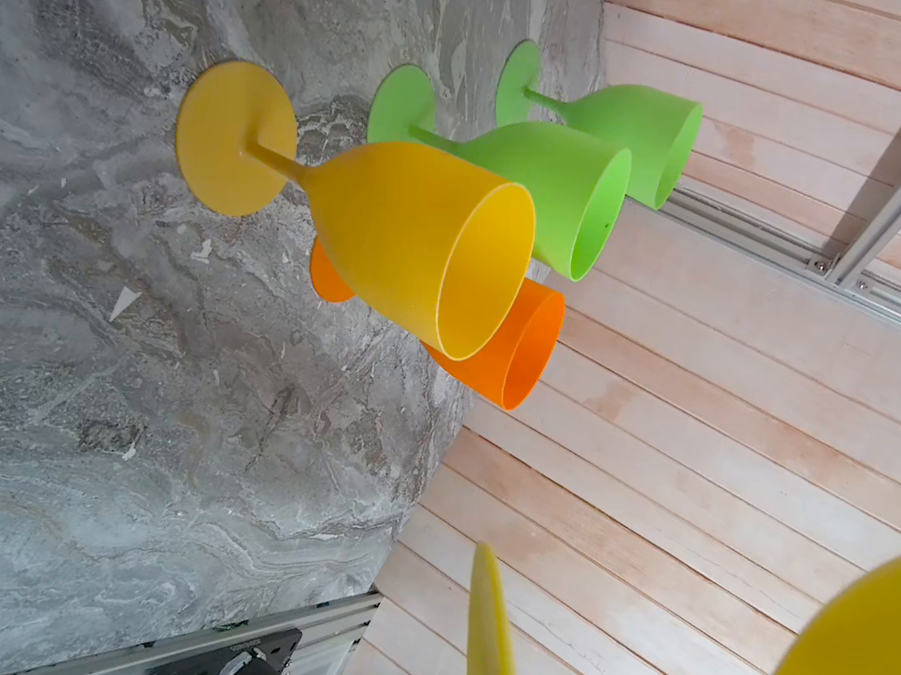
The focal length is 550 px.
The width of the yellow disc near (236, 107) is 7 cm.
